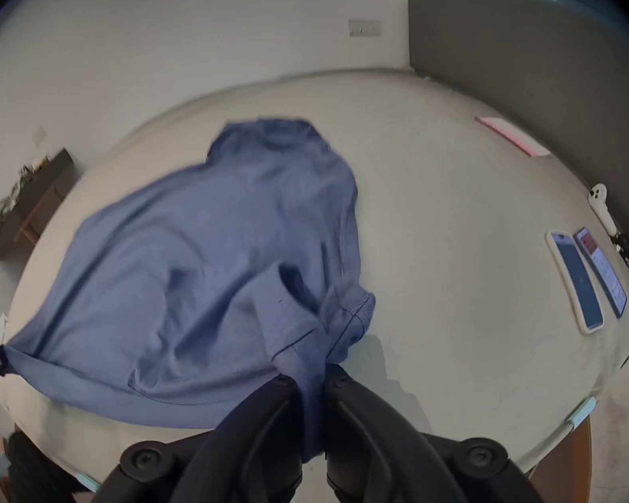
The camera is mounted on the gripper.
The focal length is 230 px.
Q: So how far away from us is the spot at pixel <505, 268> in this picture? Give it in centimeters. Round it.
A: 20 cm
Q: closer to camera: the spot at pixel <340, 186> or the spot at pixel <179, 146>?
A: the spot at pixel <340, 186>
Q: Is the spot at pixel <234, 151> nearer than 50 cm to the camera or not? True or false?
A: true
